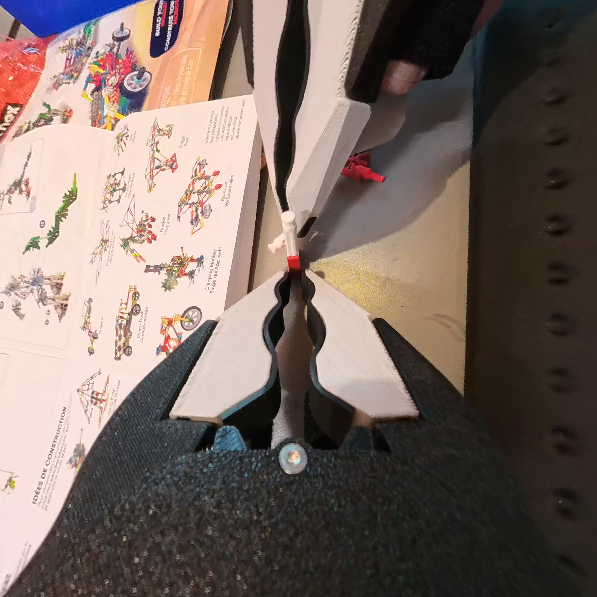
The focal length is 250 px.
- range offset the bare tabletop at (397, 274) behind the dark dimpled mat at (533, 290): 3 cm.
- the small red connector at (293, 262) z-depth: 13 cm.
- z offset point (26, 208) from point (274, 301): 11 cm.
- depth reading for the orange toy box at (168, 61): 21 cm.
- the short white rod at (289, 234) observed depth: 12 cm.
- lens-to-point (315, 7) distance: 8 cm.
